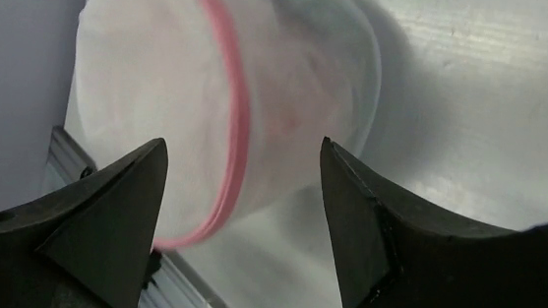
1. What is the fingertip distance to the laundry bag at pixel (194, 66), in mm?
66 mm
